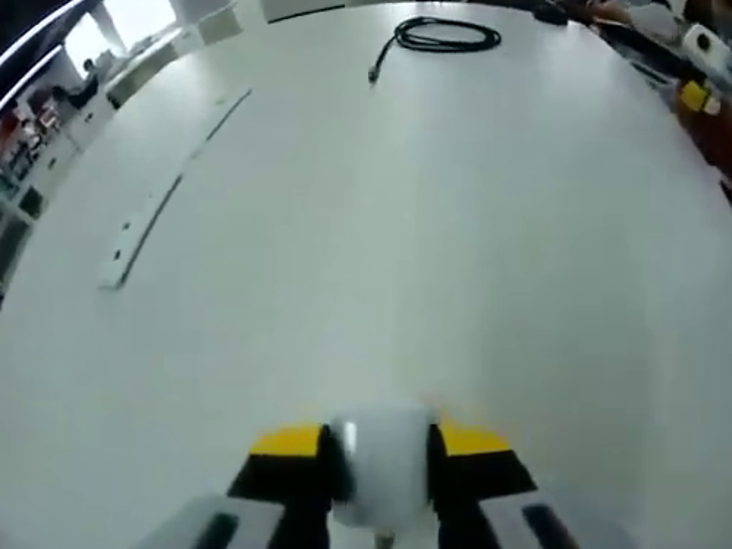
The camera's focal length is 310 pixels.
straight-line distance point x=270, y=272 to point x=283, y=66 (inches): 13.6
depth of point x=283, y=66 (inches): 14.1
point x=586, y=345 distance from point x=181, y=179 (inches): 14.1
